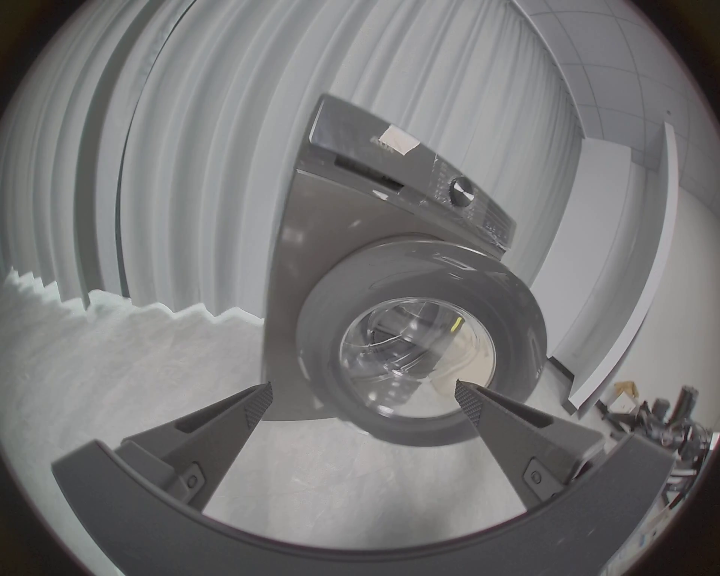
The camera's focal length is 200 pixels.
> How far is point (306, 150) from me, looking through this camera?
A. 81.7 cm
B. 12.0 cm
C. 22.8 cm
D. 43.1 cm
C
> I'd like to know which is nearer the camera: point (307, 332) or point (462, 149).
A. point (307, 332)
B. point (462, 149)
A
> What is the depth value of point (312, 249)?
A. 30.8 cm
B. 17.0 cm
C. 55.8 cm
A
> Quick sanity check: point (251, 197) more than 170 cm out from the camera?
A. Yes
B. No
B
